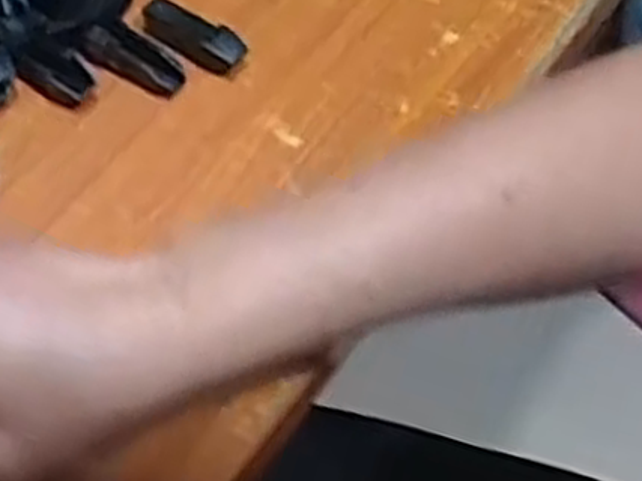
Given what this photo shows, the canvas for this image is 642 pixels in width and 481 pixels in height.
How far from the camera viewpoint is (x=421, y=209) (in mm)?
339

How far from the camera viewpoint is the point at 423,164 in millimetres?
349

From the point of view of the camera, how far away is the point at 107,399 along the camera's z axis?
32.2 cm

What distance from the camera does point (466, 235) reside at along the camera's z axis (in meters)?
0.338

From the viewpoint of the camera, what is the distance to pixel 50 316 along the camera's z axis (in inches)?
12.54

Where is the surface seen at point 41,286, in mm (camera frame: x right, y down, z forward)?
(-83, 14, 326)

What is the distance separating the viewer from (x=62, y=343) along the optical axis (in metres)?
0.319

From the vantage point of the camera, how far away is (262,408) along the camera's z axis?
15.74 inches

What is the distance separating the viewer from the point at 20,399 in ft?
1.038

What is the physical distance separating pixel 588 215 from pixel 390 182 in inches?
2.30

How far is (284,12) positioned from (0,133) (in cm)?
14.0

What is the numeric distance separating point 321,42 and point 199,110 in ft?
0.211

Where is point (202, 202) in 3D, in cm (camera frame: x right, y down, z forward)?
(-4.9, -1.6, 45.4)

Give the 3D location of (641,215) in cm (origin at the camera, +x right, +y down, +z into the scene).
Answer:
(9.3, -0.8, 34.3)

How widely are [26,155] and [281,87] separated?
4.47 inches

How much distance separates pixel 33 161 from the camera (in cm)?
46.2

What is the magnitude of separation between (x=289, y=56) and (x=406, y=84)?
5.2 cm

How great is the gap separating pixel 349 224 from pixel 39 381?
0.102 metres
